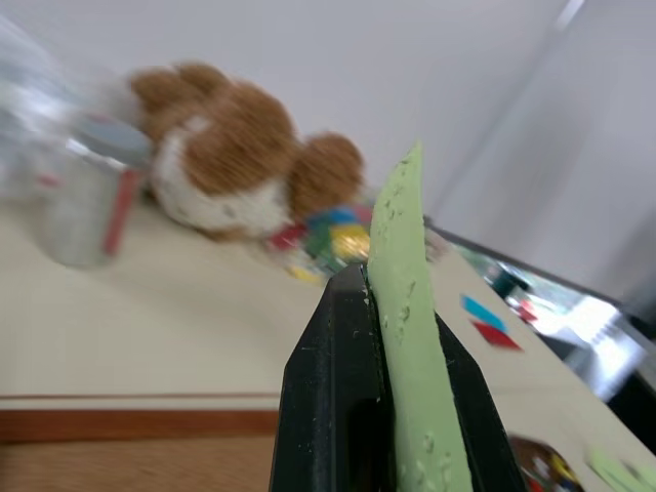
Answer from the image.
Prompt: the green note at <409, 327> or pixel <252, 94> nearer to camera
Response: The green note at <409, 327>.

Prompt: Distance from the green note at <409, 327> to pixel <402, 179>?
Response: 3.5 cm.

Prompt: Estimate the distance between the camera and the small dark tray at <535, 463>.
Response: 38.4 cm.

